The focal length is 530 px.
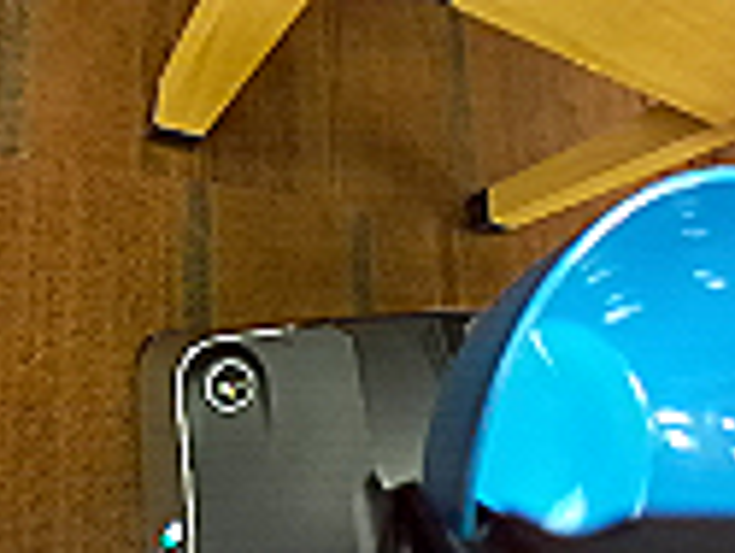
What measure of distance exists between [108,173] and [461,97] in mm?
818

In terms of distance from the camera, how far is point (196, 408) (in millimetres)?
555

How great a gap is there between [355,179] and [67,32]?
55.6cm

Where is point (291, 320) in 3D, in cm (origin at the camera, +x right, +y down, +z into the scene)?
(-13.7, 7.9, 94.3)

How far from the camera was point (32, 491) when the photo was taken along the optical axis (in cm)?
70.5

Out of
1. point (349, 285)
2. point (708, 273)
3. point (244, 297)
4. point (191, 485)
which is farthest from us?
point (349, 285)

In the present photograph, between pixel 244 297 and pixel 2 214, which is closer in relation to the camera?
pixel 2 214

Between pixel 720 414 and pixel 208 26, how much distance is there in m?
0.623

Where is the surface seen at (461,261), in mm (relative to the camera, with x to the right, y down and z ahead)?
(203, -32, 1180)

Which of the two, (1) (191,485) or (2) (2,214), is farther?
(2) (2,214)

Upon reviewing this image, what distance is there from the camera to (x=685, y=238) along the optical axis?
0.550 ft

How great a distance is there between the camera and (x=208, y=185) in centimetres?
91.1

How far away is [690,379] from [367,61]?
1.081m

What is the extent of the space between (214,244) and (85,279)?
210mm

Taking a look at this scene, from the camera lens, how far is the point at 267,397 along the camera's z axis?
0.601 m

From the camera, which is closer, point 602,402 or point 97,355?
point 602,402

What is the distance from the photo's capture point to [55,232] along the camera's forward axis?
0.776 metres

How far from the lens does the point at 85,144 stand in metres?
0.819

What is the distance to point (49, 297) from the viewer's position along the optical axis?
75.6 centimetres

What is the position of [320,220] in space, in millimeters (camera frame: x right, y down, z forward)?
(-91, -107, 1013)

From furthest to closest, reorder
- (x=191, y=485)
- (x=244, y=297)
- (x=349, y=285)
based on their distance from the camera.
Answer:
1. (x=349, y=285)
2. (x=244, y=297)
3. (x=191, y=485)

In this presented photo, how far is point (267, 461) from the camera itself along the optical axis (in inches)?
22.89

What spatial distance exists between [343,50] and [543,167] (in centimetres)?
47.8
